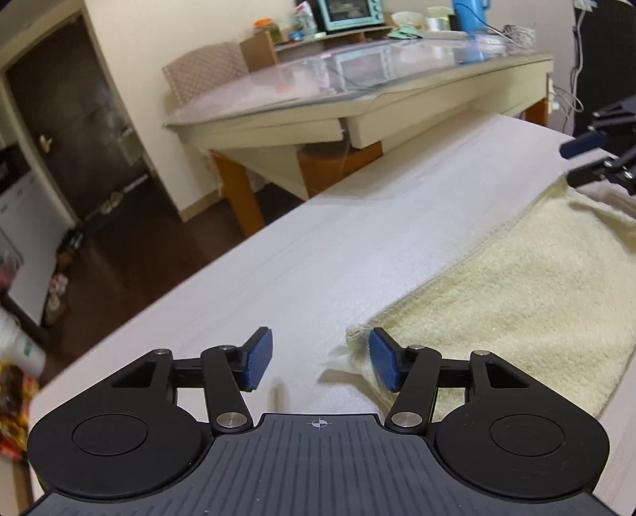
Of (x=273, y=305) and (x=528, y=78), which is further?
(x=528, y=78)

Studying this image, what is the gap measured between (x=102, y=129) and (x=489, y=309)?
10.312 feet

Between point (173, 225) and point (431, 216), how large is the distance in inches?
70.72

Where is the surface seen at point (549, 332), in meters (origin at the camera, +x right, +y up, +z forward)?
(0.129, -0.039, 0.126)

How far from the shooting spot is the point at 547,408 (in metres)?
0.05

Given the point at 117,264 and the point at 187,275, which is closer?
the point at 187,275

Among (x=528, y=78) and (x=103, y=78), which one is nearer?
(x=528, y=78)

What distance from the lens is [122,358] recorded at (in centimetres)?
21.1

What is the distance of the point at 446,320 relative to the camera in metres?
0.17

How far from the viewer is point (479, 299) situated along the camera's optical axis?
0.17 m

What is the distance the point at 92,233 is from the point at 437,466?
294.1 cm

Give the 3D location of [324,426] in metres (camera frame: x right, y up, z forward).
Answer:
(0.001, -0.034, 0.055)

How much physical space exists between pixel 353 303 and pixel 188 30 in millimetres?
1677

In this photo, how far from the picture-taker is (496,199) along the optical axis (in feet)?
0.79

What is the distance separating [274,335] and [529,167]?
31.9cm

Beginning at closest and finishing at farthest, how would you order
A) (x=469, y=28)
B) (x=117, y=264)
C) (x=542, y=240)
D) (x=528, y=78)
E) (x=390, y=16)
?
(x=542, y=240)
(x=528, y=78)
(x=469, y=28)
(x=390, y=16)
(x=117, y=264)

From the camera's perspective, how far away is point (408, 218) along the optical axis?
25.1 centimetres

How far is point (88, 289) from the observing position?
1.49 meters

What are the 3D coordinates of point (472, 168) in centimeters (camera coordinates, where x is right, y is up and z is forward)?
(16.9, 10.3, 28.4)

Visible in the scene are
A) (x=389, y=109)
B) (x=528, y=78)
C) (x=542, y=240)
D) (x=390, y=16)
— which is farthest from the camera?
(x=390, y=16)

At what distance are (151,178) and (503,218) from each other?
3.00 m

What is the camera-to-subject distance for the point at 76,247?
191.0 cm

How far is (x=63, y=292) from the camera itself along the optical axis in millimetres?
1542
